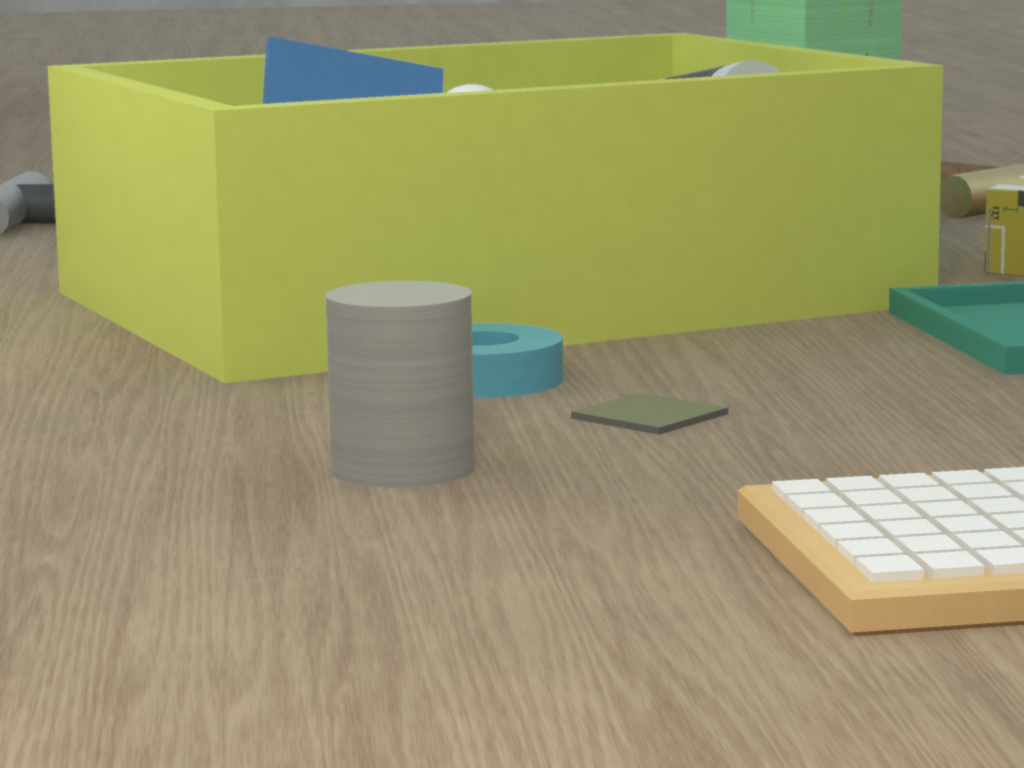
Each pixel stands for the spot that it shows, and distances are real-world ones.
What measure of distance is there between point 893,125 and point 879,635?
53.4 cm

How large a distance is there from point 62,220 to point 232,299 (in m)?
0.25

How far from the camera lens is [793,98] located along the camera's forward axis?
1202mm

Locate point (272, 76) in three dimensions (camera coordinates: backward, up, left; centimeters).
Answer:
(-125.5, 15.4, 12.0)

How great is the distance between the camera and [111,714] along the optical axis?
0.68m

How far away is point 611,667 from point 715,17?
8.616 ft

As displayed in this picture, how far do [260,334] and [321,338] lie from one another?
0.096 feet

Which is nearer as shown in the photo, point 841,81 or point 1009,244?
point 841,81

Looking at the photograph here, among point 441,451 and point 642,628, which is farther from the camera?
point 441,451

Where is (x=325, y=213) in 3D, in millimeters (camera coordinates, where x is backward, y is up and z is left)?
(-1107, 75, 83)

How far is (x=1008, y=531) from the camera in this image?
79.3 cm

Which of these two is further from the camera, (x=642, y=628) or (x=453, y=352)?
(x=453, y=352)

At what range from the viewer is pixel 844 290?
4.056 feet

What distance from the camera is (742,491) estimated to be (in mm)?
858

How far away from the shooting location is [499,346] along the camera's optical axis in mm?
1076

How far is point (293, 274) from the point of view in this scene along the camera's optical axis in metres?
1.11

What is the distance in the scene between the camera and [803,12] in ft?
4.63
